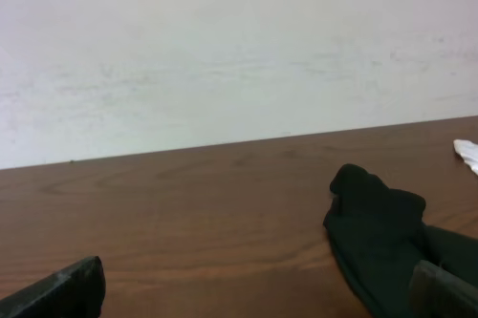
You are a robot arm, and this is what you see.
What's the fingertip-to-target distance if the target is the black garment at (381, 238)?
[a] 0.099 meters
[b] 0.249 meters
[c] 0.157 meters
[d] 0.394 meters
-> b
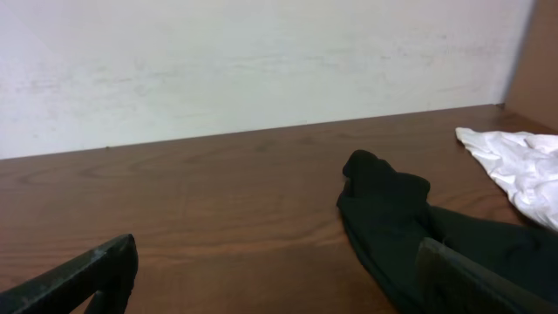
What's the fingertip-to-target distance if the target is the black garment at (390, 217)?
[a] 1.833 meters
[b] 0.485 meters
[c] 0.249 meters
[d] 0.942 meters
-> c
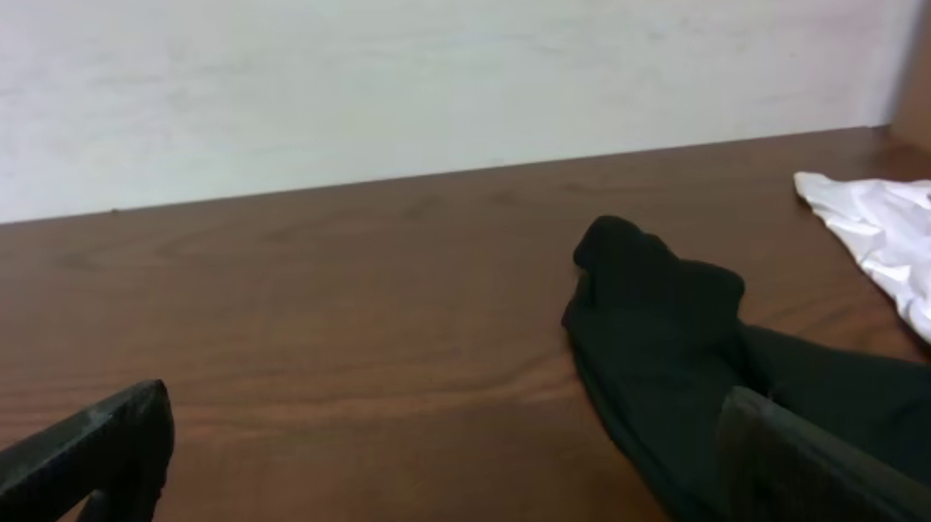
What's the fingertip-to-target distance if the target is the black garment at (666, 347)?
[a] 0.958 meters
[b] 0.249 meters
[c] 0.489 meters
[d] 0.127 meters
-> b
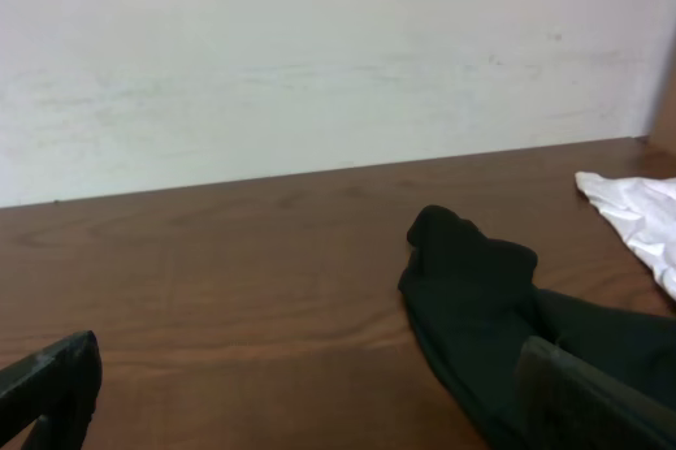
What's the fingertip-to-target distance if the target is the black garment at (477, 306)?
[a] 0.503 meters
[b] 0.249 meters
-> b
